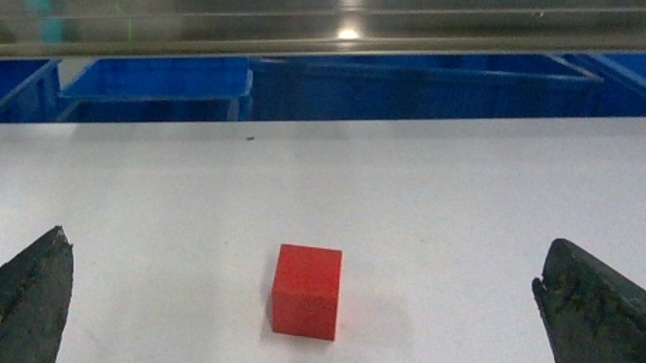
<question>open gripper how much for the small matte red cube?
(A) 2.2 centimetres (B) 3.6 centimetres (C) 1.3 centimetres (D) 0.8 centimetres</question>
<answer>B</answer>
